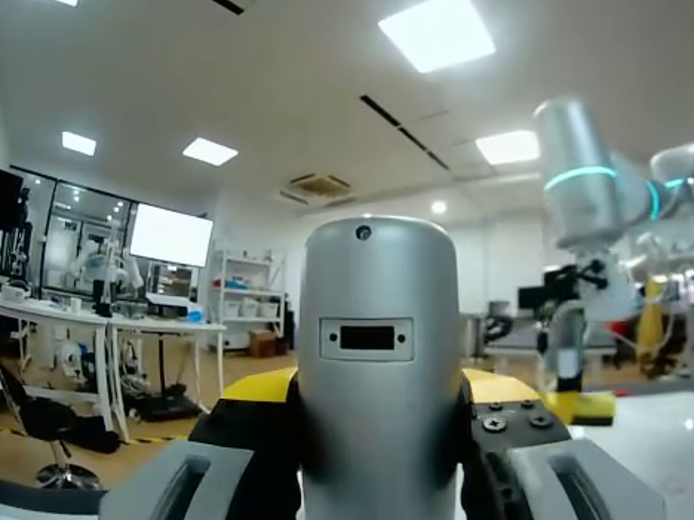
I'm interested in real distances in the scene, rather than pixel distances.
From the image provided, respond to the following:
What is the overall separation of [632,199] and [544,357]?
0.256m

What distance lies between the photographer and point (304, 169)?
4.016 m

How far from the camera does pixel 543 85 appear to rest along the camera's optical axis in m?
1.886

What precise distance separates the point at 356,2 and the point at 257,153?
7.959 feet

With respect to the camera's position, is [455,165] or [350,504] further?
[455,165]

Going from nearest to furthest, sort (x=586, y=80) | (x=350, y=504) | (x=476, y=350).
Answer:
(x=350, y=504) → (x=586, y=80) → (x=476, y=350)

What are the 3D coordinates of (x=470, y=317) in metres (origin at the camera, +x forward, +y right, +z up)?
(4.512, 1.876, -0.916)

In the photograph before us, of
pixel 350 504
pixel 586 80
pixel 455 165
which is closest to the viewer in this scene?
pixel 350 504

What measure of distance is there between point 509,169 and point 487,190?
50.8 cm

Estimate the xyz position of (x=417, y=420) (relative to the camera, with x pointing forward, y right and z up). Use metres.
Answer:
(0.073, 0.017, -0.042)

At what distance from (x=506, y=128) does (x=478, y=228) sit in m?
2.359

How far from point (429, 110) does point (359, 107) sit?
640mm

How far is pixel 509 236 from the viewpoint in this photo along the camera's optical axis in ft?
14.494

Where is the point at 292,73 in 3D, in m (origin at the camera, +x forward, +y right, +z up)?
(2.160, -0.473, 1.466)

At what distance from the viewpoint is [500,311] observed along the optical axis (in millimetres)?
4262

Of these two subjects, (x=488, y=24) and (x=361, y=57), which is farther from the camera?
(x=361, y=57)

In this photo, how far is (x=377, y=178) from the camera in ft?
13.763

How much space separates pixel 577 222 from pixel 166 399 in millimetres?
2660

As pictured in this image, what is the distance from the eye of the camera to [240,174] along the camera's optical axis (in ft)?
13.757

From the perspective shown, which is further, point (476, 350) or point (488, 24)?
point (476, 350)

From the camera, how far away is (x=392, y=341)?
7.6cm

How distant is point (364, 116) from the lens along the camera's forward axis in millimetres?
2742

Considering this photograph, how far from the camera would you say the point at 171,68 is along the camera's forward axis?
1961 mm
